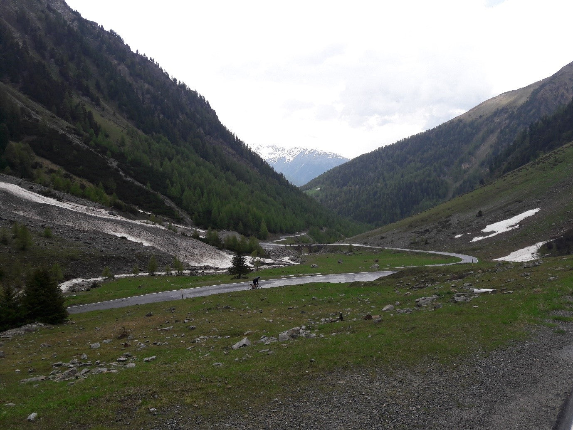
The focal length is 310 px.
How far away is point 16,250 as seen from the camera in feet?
172

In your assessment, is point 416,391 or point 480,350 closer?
point 416,391

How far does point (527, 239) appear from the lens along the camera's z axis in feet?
234

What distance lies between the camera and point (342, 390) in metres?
10.6

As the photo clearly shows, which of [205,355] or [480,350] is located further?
[205,355]

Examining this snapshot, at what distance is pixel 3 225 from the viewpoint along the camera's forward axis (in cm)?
5934

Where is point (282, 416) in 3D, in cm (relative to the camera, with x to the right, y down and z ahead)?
(-13, 595, 929)

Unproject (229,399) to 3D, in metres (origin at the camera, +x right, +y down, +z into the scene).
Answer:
(-1.88, 6.05, 10.32)

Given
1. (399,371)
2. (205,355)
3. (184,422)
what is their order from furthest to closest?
(205,355)
(399,371)
(184,422)

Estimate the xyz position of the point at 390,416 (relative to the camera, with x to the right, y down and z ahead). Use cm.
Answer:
(301, 581, 908)

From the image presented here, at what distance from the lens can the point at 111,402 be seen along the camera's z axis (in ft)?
33.9

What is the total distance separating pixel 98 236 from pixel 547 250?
88457mm

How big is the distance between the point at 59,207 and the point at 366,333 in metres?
83.3

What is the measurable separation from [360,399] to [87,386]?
10.4 metres

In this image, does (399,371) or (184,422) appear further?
(399,371)

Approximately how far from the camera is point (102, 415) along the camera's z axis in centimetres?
961

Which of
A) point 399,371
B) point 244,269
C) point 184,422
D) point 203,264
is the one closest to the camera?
point 184,422

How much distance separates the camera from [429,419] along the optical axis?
8.88 meters

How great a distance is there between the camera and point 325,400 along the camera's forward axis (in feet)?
33.0

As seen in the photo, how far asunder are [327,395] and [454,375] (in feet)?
15.6

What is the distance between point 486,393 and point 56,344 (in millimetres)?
26993

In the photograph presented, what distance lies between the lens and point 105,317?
110ft

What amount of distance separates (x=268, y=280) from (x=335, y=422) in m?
46.9
